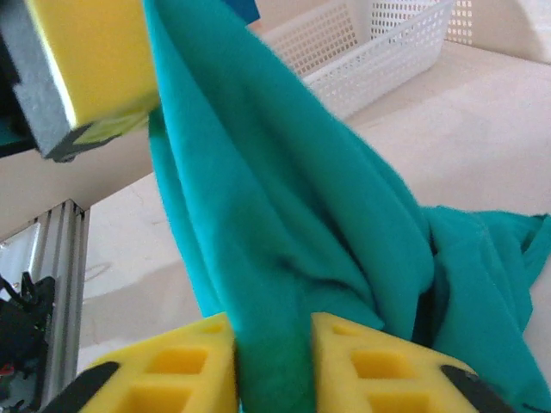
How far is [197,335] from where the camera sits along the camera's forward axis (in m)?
0.075

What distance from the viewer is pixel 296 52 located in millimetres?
644

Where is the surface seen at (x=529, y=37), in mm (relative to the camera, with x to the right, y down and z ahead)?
(353, -234, 464)

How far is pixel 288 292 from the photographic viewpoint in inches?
3.39

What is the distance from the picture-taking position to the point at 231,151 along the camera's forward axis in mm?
79

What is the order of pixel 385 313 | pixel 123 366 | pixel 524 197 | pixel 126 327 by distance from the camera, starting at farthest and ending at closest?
pixel 126 327
pixel 524 197
pixel 385 313
pixel 123 366

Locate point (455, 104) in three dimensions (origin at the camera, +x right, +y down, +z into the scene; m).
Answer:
(0.251, -0.141, 0.462)

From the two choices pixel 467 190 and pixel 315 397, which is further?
pixel 467 190

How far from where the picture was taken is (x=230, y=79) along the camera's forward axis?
0.080 m

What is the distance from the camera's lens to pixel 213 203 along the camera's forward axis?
7.5 cm

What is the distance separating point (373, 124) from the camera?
494 millimetres

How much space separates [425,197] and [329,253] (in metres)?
0.315

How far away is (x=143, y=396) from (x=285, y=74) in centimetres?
7.6

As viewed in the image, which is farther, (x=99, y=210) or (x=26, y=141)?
(x=99, y=210)

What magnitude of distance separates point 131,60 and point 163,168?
0.096 ft

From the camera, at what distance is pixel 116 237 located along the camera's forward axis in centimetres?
52.0

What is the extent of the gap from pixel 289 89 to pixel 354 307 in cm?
6.6

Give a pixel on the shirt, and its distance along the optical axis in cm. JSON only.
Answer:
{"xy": [284, 215], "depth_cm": 8.9}
